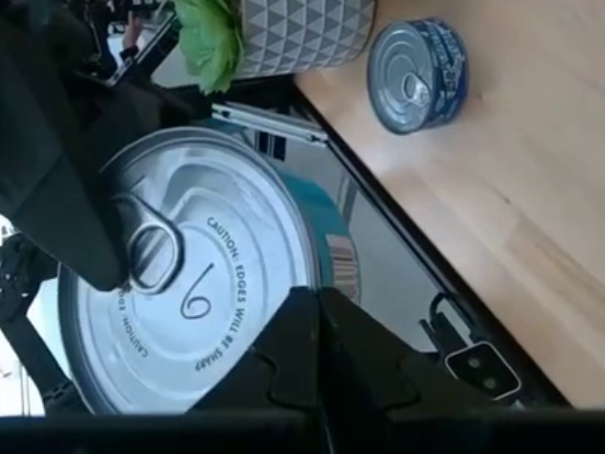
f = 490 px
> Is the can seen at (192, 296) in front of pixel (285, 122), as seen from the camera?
Yes
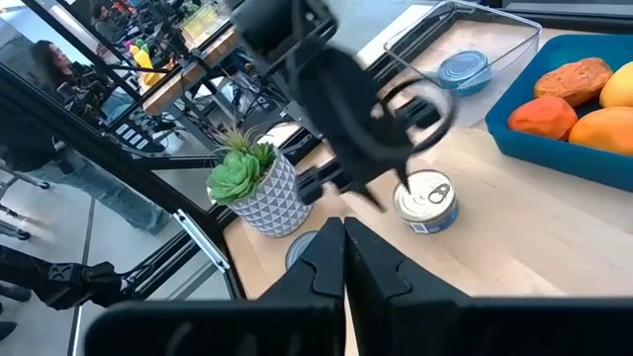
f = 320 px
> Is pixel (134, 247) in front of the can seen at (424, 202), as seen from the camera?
No
